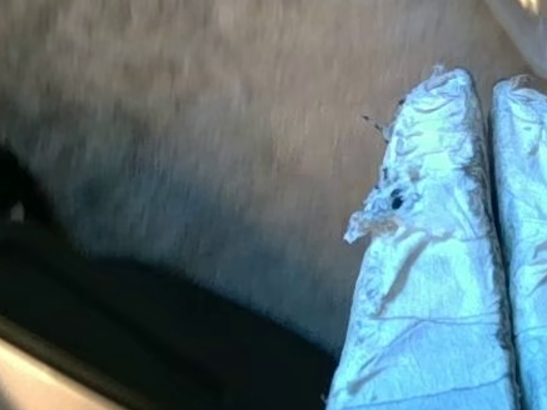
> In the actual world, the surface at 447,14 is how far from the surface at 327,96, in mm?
Roughly 97mm
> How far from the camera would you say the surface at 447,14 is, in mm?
Roughly 497mm
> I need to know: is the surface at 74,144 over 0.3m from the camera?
Yes
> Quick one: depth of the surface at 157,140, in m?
Roughly 0.575m
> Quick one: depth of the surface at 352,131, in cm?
Roughly 54.1cm
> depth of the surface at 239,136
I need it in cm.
Roughly 56.0cm
